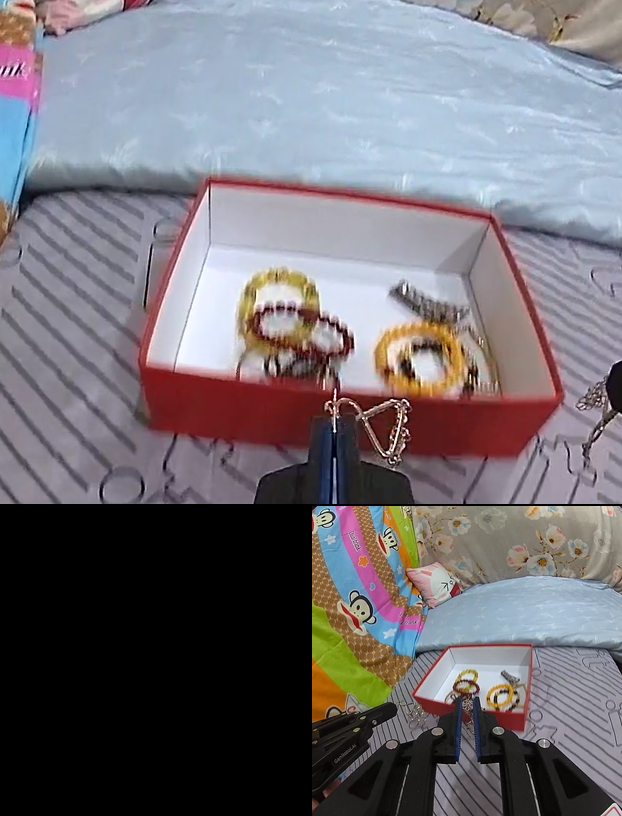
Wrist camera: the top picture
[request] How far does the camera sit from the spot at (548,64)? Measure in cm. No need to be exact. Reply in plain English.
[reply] The z-distance from the camera to the spot at (548,64) is 103 cm.
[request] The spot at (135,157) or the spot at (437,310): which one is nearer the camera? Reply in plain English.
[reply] Out of the spot at (135,157) and the spot at (437,310), closest to the camera is the spot at (437,310).
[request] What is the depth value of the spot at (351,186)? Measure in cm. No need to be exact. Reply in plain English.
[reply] From the lens, the spot at (351,186) is about 45 cm away.
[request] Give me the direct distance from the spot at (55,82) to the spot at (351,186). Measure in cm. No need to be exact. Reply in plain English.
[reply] The direct distance between the spot at (55,82) and the spot at (351,186) works out to 42 cm.
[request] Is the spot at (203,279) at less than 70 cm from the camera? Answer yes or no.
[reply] yes
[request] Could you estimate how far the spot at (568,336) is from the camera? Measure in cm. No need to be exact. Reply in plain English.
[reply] The camera's distance to the spot at (568,336) comes out to 37 cm.
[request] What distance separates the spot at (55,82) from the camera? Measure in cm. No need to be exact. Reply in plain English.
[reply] The z-distance from the camera to the spot at (55,82) is 56 cm.
